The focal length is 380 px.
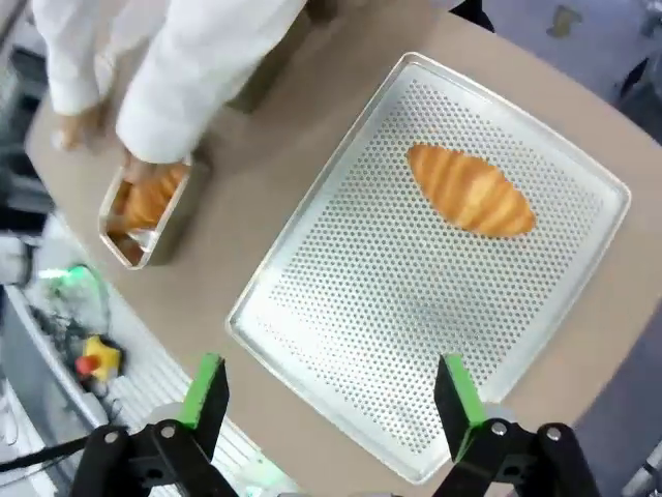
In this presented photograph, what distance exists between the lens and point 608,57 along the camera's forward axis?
1025mm

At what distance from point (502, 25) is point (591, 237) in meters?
1.259

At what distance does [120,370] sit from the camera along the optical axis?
730mm

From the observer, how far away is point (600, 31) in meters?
1.029

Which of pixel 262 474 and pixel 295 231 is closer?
pixel 295 231

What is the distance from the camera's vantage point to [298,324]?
436 millimetres

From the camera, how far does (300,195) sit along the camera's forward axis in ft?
1.445

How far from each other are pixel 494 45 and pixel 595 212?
0.739ft

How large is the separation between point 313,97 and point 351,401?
0.367m

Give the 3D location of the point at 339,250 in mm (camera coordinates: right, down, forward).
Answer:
(5, -7, 423)

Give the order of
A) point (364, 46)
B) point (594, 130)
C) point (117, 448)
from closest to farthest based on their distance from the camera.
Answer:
point (117, 448) < point (594, 130) < point (364, 46)

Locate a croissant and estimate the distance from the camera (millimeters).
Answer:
(471, 188), 330 millimeters

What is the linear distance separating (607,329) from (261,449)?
44.6 centimetres

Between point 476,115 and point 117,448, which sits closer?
point 117,448

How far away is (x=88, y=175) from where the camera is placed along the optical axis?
1.902ft

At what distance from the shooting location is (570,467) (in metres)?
0.070

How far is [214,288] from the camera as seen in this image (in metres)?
0.478

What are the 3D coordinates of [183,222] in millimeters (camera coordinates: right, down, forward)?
(-207, -47, 483)
